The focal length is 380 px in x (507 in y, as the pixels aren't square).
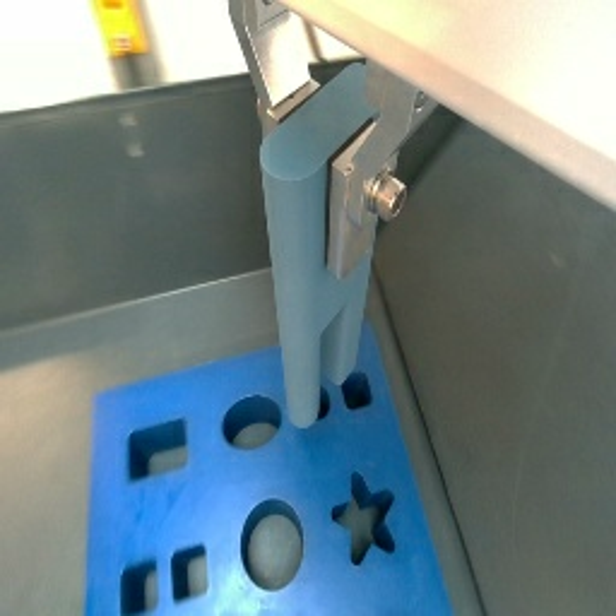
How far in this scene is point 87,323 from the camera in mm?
370

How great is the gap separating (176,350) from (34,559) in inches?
6.38

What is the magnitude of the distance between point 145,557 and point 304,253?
207mm

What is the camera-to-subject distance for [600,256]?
25.9 cm

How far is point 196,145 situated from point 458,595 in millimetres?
344

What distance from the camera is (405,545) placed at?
10.06 inches

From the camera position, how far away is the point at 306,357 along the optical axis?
18.0 centimetres

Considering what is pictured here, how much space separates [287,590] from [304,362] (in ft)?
0.436

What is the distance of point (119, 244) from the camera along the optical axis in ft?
1.136

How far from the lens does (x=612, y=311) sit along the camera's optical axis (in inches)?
9.84

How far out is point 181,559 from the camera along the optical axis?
261mm

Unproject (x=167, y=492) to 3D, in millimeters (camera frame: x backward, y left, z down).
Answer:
(-264, 95, 98)

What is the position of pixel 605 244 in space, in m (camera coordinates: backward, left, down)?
(-0.258, -0.211, -0.033)

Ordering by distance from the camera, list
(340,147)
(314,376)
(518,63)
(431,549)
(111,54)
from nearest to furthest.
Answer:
(518,63) → (340,147) → (314,376) → (431,549) → (111,54)

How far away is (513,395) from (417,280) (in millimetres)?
116

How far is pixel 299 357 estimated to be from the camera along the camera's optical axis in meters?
0.179

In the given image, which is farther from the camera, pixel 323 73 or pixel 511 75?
pixel 323 73

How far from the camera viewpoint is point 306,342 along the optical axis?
172 mm

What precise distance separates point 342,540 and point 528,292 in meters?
0.198

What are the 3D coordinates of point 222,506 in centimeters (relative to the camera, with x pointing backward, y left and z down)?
(-26.2, 5.5, 10.4)

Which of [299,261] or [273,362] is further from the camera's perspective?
[273,362]

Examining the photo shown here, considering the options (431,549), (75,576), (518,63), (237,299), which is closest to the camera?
(518,63)

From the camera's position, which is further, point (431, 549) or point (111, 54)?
point (111, 54)
